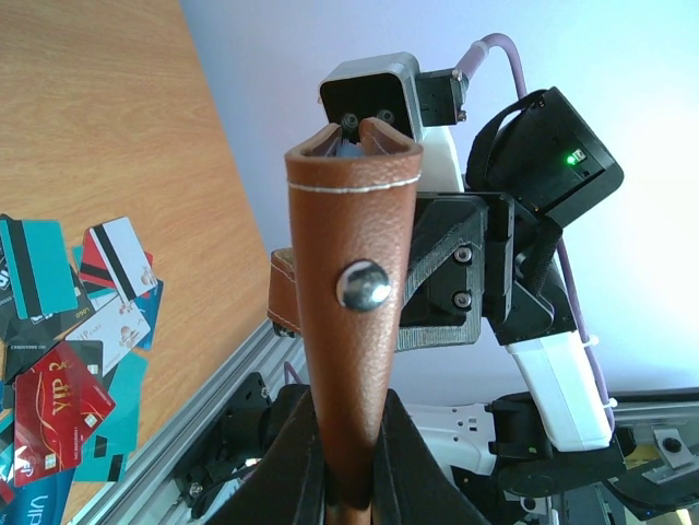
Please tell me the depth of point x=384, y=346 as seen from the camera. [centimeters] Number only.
6
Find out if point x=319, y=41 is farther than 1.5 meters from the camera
no
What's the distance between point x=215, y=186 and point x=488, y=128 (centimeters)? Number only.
48
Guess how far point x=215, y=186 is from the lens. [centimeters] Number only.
65
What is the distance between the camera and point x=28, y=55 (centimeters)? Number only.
41
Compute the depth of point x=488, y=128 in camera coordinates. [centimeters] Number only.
27
